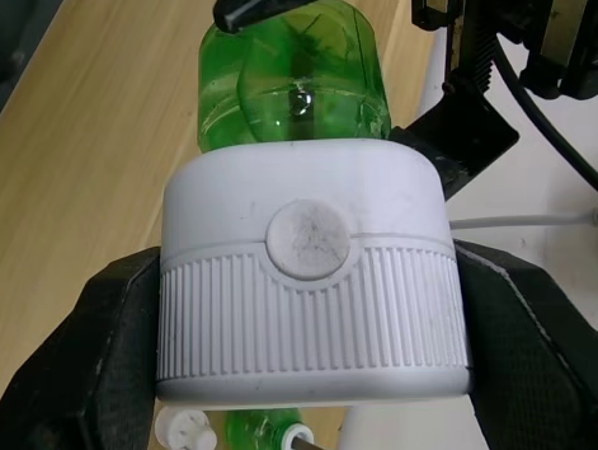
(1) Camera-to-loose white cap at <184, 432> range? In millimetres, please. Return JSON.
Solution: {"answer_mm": 281}
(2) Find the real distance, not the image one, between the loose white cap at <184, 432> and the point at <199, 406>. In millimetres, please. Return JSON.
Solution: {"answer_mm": 229}
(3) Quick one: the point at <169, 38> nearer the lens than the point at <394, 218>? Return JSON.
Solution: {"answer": false}
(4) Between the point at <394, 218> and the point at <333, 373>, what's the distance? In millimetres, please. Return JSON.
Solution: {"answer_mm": 25}
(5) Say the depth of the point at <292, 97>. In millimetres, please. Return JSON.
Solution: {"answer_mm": 103}
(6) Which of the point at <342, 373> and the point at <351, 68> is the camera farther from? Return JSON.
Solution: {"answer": "point at <351, 68>"}
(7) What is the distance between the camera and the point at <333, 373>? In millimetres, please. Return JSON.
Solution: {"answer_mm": 70}
